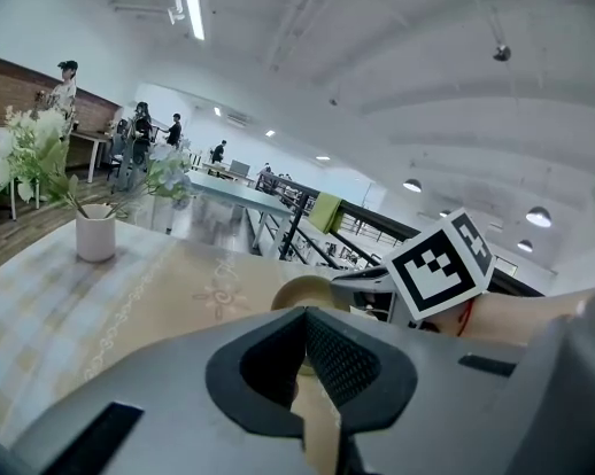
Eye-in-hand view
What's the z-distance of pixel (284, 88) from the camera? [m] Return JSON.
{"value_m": 2.9}
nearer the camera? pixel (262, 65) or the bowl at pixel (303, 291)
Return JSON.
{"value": "bowl at pixel (303, 291)"}
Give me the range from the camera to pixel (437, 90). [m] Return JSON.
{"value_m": 1.9}
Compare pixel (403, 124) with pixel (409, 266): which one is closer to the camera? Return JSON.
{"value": "pixel (409, 266)"}
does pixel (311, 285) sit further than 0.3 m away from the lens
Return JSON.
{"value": false}
